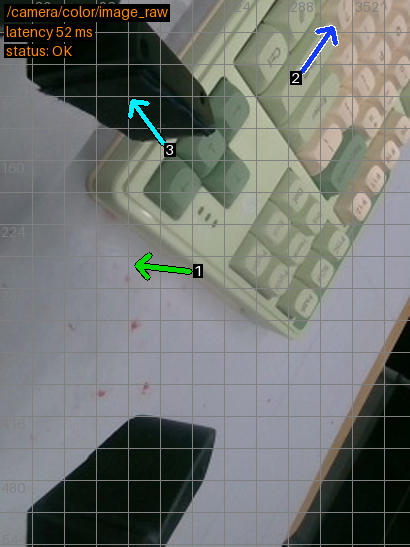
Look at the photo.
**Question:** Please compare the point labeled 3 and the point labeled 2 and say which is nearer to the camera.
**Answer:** point labeled 3

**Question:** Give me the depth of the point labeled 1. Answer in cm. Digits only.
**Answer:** 17.4

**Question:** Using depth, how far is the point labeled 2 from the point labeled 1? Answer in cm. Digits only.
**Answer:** 14.1

